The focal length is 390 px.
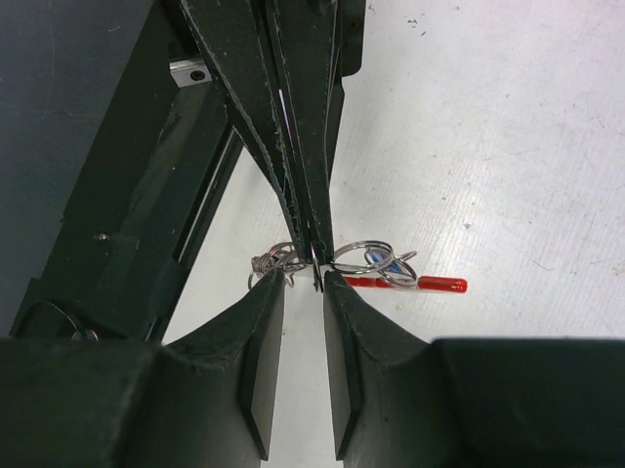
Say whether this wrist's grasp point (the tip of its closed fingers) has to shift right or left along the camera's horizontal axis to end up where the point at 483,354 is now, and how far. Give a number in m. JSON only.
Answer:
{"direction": "right", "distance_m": 0.018}

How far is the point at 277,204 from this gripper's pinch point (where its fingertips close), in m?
0.225

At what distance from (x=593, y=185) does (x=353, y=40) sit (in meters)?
0.286

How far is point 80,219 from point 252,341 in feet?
1.291

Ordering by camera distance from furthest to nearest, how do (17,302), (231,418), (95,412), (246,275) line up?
(17,302) > (246,275) > (231,418) > (95,412)

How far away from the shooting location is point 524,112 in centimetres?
33.9

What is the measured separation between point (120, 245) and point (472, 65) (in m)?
0.382

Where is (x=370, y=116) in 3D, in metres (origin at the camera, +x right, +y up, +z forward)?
(0.057, 0.109, 0.361)

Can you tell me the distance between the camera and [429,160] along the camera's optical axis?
34.9cm

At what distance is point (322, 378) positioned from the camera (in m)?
0.345

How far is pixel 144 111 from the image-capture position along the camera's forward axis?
39.9 centimetres

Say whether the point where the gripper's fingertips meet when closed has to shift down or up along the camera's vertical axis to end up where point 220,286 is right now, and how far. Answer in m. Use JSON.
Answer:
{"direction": "down", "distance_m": 0.033}

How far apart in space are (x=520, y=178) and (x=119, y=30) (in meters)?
0.436

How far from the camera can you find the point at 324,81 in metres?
0.111

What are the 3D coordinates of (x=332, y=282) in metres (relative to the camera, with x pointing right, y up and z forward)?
(0.007, -0.017, 0.129)

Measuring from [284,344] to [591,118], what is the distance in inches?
13.22

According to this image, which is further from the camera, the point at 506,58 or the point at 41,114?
the point at 41,114

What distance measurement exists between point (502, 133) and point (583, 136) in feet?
0.218

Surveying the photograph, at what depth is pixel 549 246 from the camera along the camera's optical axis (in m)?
0.325

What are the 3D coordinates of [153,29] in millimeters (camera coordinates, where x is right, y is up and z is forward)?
(-167, 217, 407)

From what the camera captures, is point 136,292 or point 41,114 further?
point 41,114

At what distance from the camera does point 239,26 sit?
0.104 m

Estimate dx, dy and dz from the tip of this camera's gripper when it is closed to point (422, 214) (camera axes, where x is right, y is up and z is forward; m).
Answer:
(0.103, 0.035, 0.195)

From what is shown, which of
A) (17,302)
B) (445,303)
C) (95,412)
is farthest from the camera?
(17,302)

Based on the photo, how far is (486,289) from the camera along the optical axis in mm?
330

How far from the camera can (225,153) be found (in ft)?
1.263

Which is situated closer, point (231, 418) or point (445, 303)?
point (231, 418)
